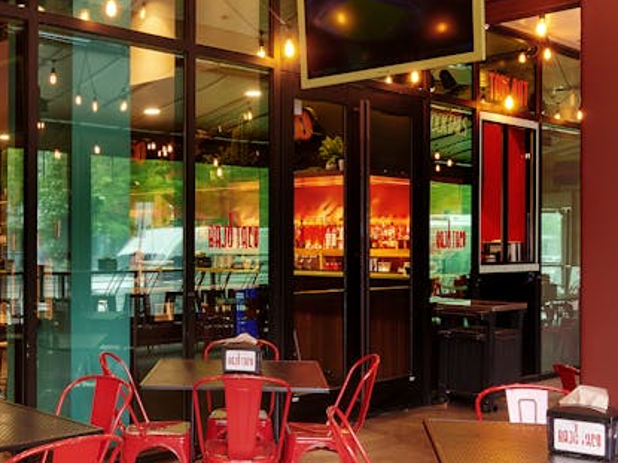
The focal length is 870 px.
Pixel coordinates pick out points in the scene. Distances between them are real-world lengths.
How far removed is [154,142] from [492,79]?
185 inches

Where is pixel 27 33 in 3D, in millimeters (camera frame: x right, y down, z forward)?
(-1881, -1310, 5688)

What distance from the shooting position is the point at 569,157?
36.2 feet

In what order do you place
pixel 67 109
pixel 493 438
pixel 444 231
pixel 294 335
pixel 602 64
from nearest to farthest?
pixel 493 438 < pixel 602 64 < pixel 67 109 < pixel 294 335 < pixel 444 231

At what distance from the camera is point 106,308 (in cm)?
629

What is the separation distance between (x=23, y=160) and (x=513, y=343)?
5743 mm

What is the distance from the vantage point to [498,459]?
3182 millimetres

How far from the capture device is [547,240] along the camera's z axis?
34.8 feet

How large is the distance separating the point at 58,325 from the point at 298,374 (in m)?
1.88

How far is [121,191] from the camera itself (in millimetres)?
6376

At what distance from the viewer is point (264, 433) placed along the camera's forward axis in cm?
505

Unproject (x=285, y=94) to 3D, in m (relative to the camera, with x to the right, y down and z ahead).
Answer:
(-0.23, -1.15, 7.53)

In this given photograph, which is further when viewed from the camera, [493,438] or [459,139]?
[459,139]

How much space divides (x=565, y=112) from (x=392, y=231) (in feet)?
11.0

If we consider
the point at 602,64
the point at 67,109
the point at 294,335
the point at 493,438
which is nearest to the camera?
the point at 493,438

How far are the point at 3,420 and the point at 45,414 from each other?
0.19 metres

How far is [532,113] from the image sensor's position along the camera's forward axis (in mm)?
10412

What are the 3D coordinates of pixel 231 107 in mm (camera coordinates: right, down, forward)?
(-659, -1001, 7176)

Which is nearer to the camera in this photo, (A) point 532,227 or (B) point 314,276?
(B) point 314,276

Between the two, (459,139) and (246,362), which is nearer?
(246,362)

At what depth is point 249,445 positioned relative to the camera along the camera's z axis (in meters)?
4.63

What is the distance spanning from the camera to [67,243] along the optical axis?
599 centimetres

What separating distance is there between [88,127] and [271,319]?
7.49 ft
